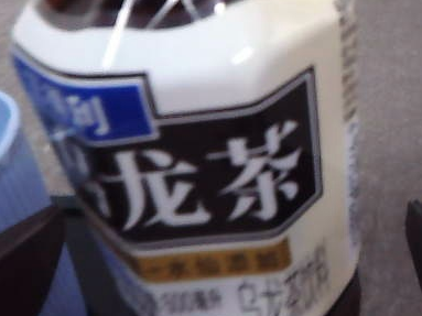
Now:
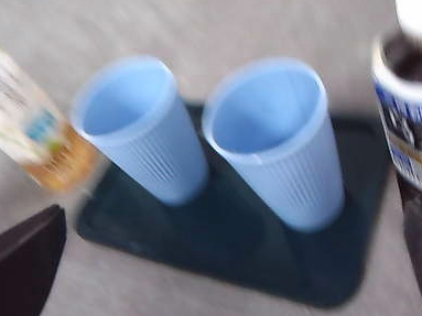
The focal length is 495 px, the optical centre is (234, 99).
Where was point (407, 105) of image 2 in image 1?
[64, 93]
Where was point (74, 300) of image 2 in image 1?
out of view
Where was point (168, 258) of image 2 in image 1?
out of view
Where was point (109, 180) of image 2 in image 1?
out of view
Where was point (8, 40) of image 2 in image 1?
out of view
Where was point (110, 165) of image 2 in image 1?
out of view
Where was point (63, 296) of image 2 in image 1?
out of view
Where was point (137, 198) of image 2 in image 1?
out of view
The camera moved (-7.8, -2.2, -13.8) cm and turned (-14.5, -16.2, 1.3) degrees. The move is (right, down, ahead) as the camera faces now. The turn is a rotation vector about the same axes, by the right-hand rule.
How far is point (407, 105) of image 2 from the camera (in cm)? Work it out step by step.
Match in image 1: (64, 93)
Lens distortion: small
Without the rotation = (64, 93) rotated by (14.5, 16.2, -1.3) degrees = (206, -30)
Disparity in x = 206 - 407 = -201 px
Pixels from centre = 206 - 234 = -28 px
Depth = (focal length * move right - pixels from centre * move ahead) / disparity = (495 * (-7.8) - (-28) * (-13.8)) / (-201) = (-3861 - 386.4) / (-201) = -4247.4 / (-201) = 21.1 cm
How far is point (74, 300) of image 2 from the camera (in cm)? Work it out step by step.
Match in image 1: out of view, so can't triangulate
Depth ~ 39.7 cm
